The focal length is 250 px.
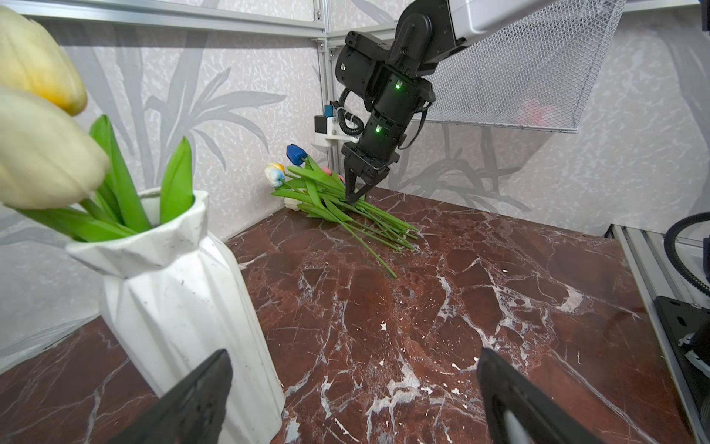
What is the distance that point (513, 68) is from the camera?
0.503 m

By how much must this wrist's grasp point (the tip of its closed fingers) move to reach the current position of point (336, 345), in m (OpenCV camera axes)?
(-0.022, 0.106, 0.243)

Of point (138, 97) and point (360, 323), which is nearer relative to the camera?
point (360, 323)

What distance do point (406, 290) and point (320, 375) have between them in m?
0.181

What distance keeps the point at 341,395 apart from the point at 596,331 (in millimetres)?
350

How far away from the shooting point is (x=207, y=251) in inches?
6.40

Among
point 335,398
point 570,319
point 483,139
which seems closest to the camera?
point 335,398

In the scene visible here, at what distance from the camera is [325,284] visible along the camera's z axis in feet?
1.417

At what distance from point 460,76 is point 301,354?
0.606m

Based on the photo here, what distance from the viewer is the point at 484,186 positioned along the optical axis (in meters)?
0.644

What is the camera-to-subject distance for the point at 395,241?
1.709ft

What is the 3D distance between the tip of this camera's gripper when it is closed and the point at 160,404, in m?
0.058

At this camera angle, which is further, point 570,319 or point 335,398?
point 570,319

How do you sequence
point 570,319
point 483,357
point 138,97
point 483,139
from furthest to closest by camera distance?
point 483,139
point 138,97
point 570,319
point 483,357

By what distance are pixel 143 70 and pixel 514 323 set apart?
0.688m

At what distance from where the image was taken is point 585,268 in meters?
0.431

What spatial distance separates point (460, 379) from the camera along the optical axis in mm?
294

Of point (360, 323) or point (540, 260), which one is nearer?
point (360, 323)

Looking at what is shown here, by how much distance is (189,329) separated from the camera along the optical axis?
154 millimetres

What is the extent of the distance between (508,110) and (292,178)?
500 millimetres

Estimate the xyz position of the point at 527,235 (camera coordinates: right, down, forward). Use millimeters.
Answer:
(364, 27, 519)

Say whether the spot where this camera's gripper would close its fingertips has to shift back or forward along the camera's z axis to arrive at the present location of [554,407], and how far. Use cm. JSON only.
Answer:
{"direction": "back", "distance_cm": 3.0}

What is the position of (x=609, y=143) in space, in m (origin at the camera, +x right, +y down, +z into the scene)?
(0.502, -0.142, 0.486)

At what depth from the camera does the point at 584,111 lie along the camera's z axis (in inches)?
19.20

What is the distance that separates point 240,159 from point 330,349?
46.1 cm

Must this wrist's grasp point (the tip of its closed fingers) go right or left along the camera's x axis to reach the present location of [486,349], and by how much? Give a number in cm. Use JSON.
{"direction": "right", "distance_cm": 5.1}

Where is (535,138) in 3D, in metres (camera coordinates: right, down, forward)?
(0.400, -0.170, 0.546)
